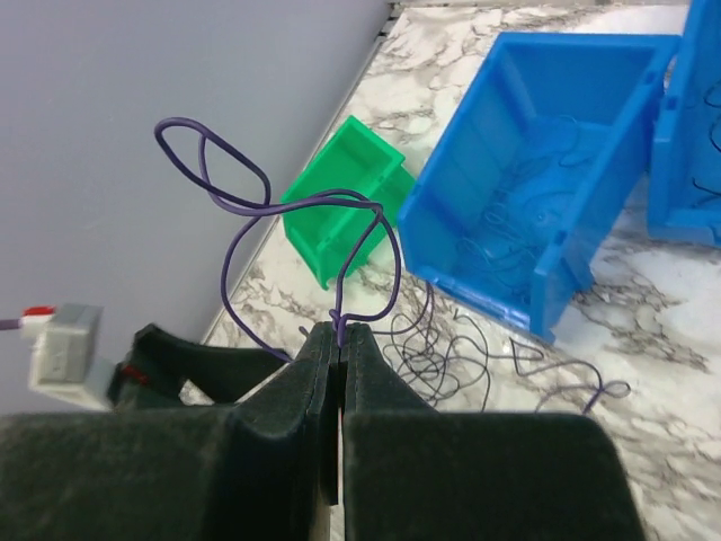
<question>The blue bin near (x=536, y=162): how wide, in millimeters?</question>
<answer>My estimate is 164mm.</answer>
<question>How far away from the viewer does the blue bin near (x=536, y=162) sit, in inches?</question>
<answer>Roughly 18.3in.</answer>
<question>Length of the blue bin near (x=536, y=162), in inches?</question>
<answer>Estimated 9.6in.</answer>
